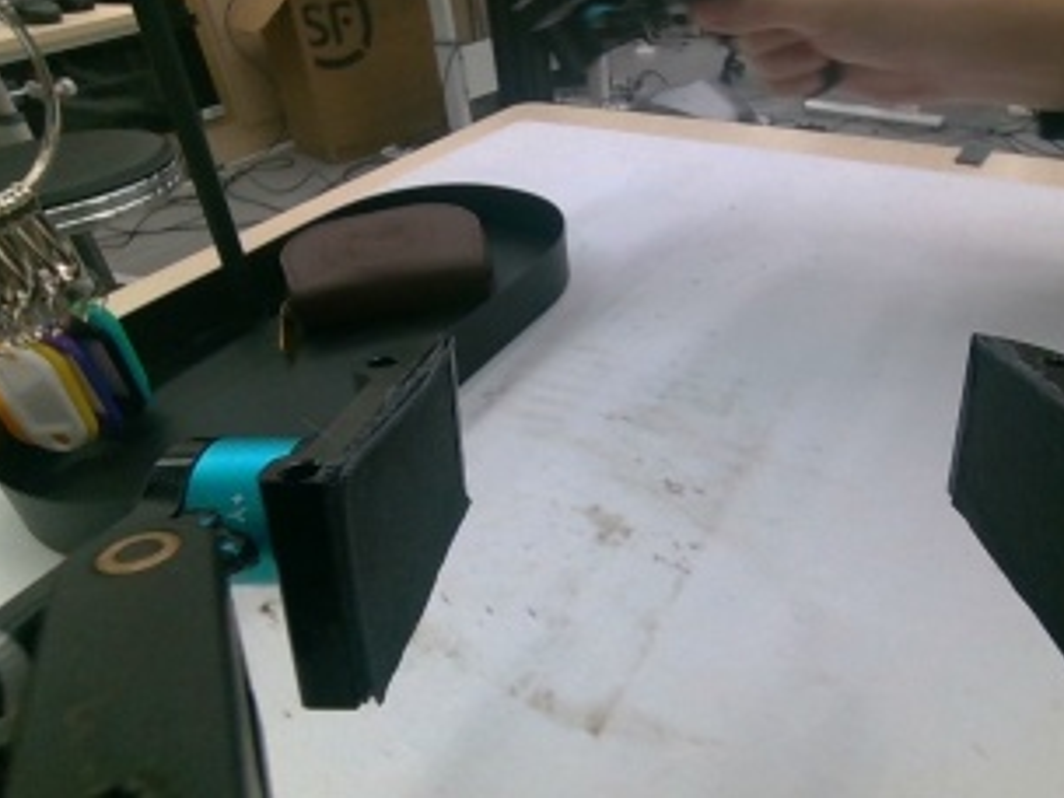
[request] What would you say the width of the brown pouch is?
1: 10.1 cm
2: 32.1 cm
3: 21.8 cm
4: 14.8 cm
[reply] 1
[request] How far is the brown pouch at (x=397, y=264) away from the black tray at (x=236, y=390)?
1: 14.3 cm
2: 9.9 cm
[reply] 2
